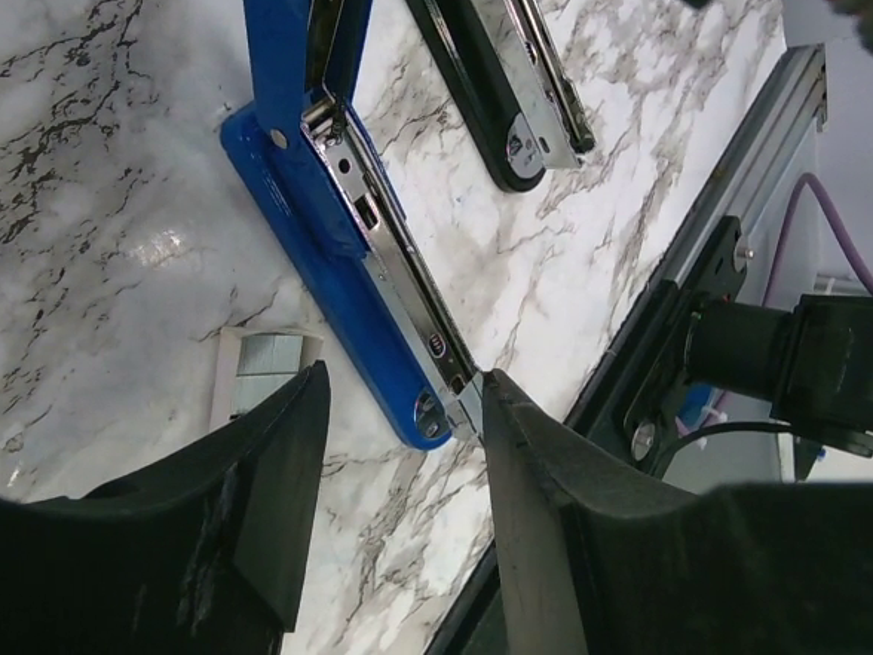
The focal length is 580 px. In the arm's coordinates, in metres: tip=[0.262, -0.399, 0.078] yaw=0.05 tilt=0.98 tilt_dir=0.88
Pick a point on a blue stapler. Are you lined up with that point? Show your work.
Blue stapler: pixel (300, 149)
Where the gripper would land if lowered straight down: (289, 339)
Error right in the picture ≈ -0.009 m
Error up in the picture ≈ 0.058 m
Picture right, in the arm's axes = (cos(yaw), sin(yaw)) = (cos(0.05), sin(0.05)) = (0.999, 0.050)
Picture up, in the arm's axes = (-sin(yaw), cos(yaw)) = (-0.050, 0.999)
Move = error right × picture right + error up × picture up = -0.009 × (0.999, 0.050) + 0.058 × (-0.050, 0.999) = (-0.012, 0.057) m
New position = tip + move = (0.262, -0.399) + (-0.012, 0.057) = (0.250, -0.342) m
Distance to move = √((-0.012)² + 0.057²) = 0.058 m
Lined up (within 0.02 m)? 0.058 ≥ 0.02, so no
